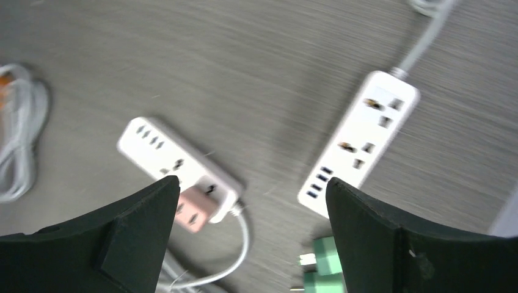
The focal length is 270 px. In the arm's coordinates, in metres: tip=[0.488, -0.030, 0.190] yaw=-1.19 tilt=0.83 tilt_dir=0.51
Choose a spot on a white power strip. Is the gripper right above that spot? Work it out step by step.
White power strip: at (387, 97)
Spot straight below the gripper: (272, 157)
Gap right in the image ~ 0.117 m
Gap up in the image ~ 0.064 m
Image right, in the arm's axes = (cos(yaw), sin(yaw)) = (cos(-1.19), sin(-1.19)) = (0.372, -0.928)
Image up, in the arm's axes = (-sin(yaw), cos(yaw)) = (0.928, 0.372)
Move = gap right * image right + gap up * image up = 0.117 * (0.372, -0.928) + 0.064 * (0.928, 0.372) = (0.103, -0.085) m
New position = tip + move = (0.488, -0.030) + (0.103, -0.085) = (0.591, -0.115) m
Length of the move = sqrt(0.103**2 + (-0.085)**2) = 0.134 m
Lined up (within 0.02 m)? 0.134 >= 0.02, so no
